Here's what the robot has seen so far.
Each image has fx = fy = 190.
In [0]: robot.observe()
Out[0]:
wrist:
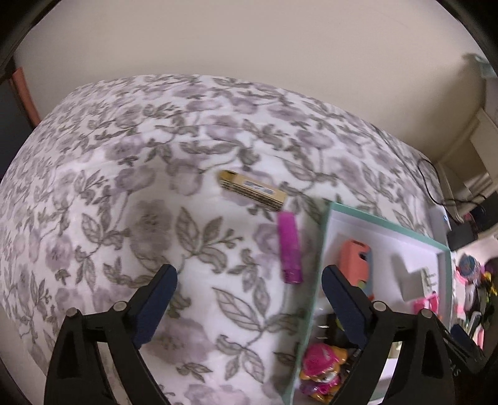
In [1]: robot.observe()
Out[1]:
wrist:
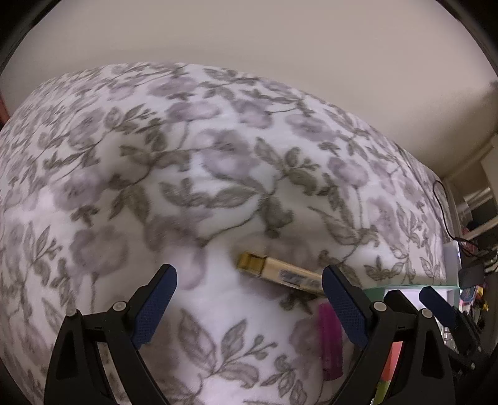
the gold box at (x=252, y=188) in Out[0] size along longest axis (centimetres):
8
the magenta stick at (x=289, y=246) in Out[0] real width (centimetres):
2
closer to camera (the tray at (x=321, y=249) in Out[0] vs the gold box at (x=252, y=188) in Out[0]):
tray
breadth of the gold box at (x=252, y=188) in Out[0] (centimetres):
2
